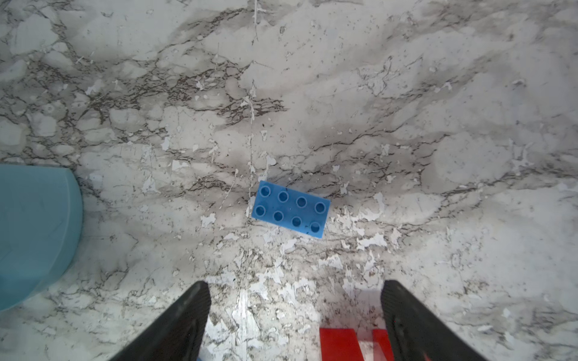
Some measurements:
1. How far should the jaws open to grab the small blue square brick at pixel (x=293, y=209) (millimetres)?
approximately 31 millimetres
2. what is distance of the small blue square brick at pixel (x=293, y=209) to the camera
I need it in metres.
approximately 0.175 metres
